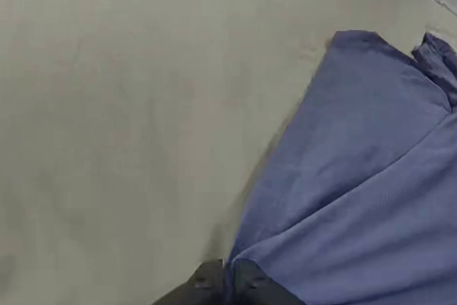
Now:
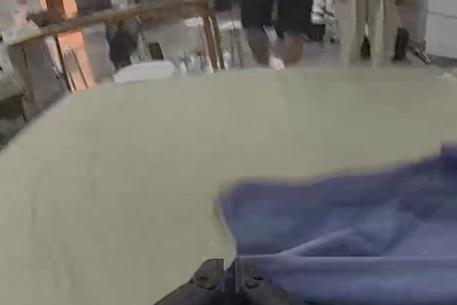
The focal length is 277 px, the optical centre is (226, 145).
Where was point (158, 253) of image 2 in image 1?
[90, 100]
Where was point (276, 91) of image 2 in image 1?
out of view
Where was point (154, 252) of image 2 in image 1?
[86, 100]
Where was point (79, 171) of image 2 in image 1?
[15, 36]
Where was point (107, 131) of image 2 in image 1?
[53, 1]
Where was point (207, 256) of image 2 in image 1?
[151, 101]
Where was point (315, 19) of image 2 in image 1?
out of view
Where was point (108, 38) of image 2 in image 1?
out of view
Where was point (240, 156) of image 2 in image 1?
[200, 14]
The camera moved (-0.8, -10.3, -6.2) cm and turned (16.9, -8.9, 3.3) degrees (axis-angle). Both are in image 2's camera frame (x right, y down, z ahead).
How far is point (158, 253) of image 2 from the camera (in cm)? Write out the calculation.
Same point in image 1: (90, 100)
Lens distortion: too large to triangulate
Depth by eye ≈ 35.0 cm
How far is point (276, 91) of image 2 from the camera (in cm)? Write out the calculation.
Same point in image 1: out of view, so can't triangulate
Depth by eye ≈ 79.4 cm
